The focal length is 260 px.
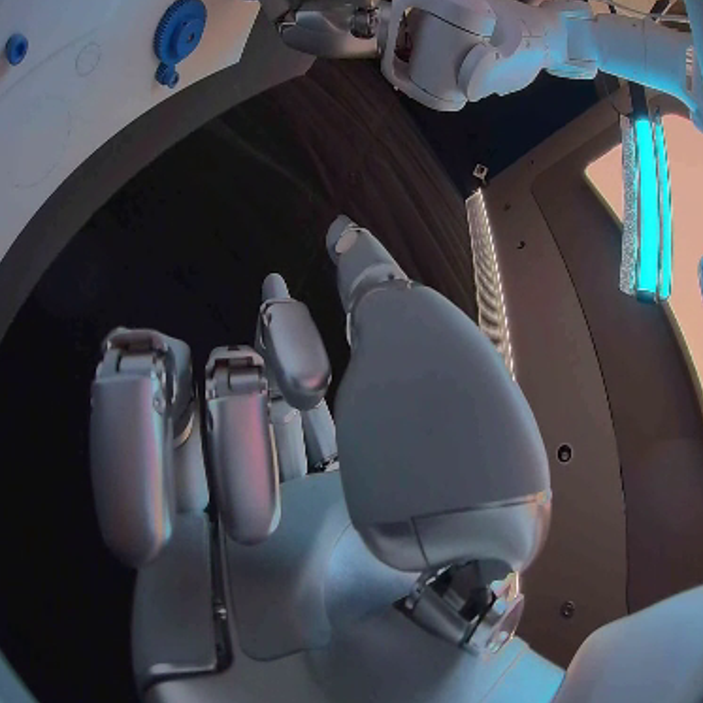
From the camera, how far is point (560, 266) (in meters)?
1.429

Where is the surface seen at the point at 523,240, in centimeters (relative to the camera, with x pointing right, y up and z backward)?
(151.1, 74.7, -184.9)

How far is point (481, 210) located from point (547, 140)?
3.507ft

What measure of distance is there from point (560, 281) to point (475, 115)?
192.1 centimetres

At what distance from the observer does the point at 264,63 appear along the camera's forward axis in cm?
34.6

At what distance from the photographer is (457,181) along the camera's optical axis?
9.272 feet

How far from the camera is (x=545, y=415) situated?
1.178 metres

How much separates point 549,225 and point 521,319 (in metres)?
0.784

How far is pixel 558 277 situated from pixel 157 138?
2107 millimetres

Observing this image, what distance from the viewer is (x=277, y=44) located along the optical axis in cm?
32.5

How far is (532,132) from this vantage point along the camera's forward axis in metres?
2.002

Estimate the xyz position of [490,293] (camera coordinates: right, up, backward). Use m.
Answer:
(1.166, 0.371, -1.919)

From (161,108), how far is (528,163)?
326.4 cm

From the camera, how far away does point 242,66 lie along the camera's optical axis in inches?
11.65

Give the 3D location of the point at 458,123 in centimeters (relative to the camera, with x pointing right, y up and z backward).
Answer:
(127.1, 209.0, -232.1)

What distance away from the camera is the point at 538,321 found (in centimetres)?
145.7

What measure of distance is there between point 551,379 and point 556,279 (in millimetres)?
629

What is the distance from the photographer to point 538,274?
5.217 feet
